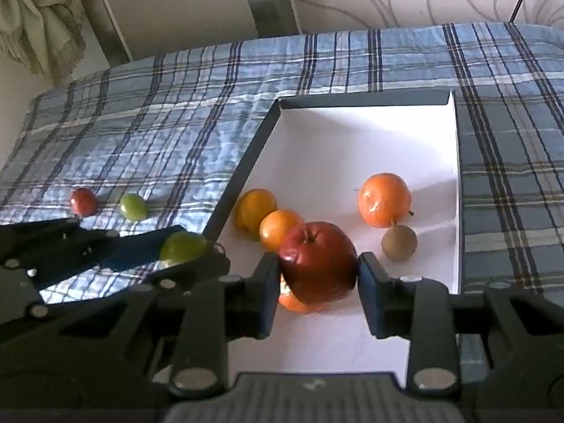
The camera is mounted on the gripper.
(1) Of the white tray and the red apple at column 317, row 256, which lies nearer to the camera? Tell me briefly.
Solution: The red apple.
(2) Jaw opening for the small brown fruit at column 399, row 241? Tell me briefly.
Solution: Somewhere near 2.4 centimetres.
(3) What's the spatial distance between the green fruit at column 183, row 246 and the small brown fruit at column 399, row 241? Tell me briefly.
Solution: roughly 13.6 centimetres
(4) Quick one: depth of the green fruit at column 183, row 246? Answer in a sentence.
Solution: I'd estimate 21.2 centimetres.
